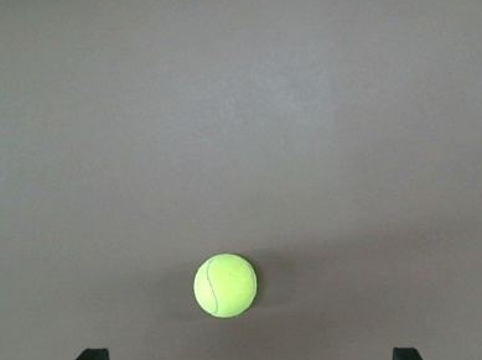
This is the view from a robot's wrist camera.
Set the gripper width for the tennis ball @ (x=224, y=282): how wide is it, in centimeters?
Best guess: 6.4 centimeters.
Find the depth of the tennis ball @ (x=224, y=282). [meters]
Its depth is about 0.489 meters.
